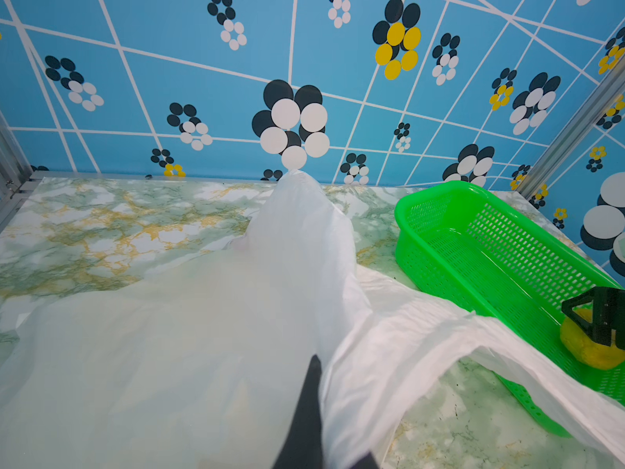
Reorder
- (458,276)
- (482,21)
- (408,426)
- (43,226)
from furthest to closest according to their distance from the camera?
(482,21) → (43,226) → (458,276) → (408,426)

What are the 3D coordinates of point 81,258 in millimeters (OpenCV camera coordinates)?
(-305, 29, 364)

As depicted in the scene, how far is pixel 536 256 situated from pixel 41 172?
2.893 ft

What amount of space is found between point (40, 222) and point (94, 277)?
5.16 inches

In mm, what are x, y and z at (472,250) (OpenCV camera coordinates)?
(328, 30, 525)

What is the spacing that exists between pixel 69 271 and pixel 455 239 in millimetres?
636

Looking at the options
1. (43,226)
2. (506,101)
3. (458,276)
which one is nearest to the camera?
(458,276)

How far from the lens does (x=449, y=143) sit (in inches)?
24.31

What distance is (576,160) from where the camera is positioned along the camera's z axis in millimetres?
652

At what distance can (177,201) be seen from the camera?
0.463m

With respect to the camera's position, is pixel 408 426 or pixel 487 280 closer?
pixel 408 426

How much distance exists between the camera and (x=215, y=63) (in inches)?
16.36

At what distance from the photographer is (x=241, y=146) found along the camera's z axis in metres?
0.520

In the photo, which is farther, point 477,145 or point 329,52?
point 477,145

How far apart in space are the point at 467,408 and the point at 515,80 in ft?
2.003

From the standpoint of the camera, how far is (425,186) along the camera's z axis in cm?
69.4

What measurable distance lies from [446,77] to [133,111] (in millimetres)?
585

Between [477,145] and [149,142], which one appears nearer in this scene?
[149,142]

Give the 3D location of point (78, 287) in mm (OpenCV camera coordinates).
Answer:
(-286, 60, 339)

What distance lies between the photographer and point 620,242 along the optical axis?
58.5 centimetres

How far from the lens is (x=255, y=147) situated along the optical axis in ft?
1.723

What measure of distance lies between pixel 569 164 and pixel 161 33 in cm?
96.5

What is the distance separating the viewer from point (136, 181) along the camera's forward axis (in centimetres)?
47.5
